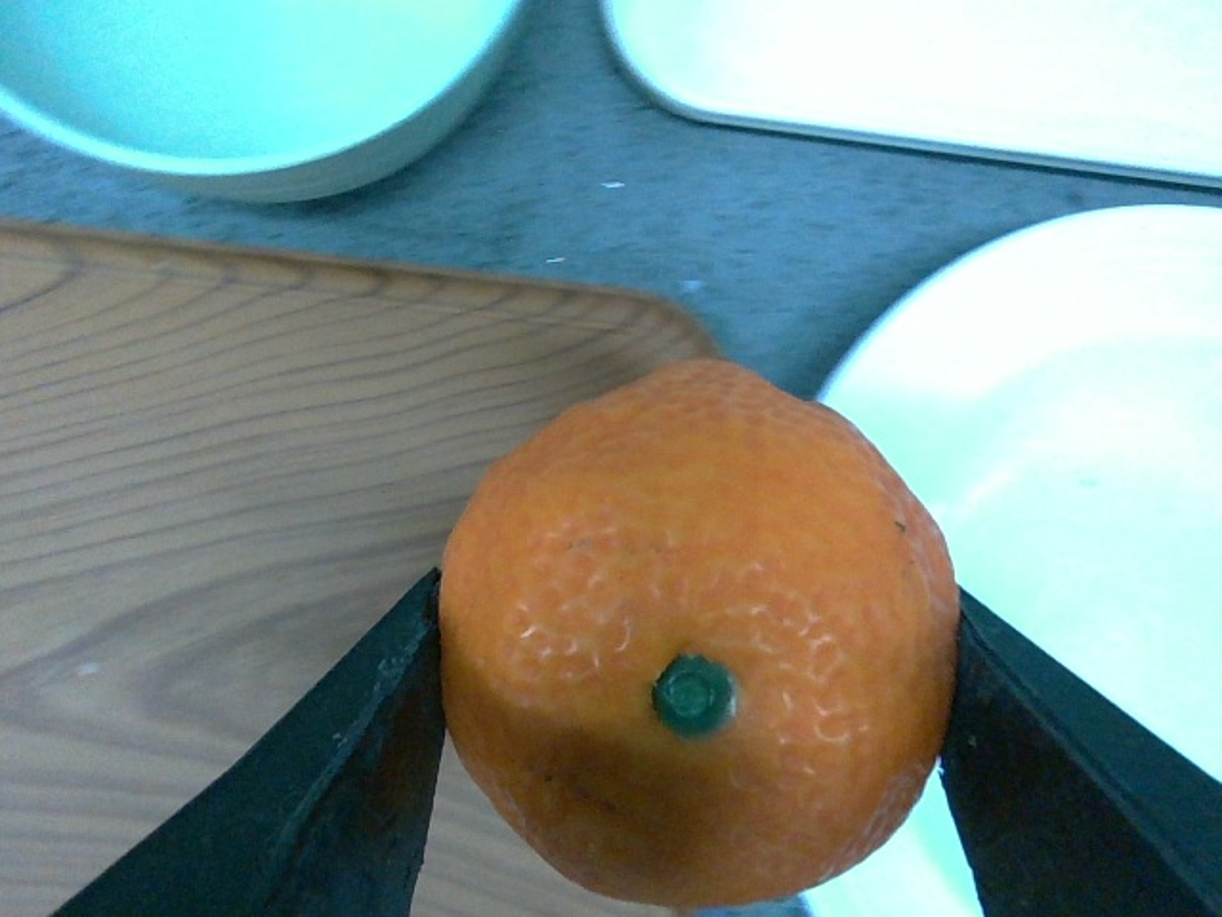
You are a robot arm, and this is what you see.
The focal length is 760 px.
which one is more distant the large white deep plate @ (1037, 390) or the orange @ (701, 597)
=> the large white deep plate
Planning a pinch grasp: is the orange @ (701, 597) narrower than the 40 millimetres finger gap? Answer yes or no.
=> no
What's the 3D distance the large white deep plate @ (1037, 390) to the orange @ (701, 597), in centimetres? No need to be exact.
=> about 16 centimetres
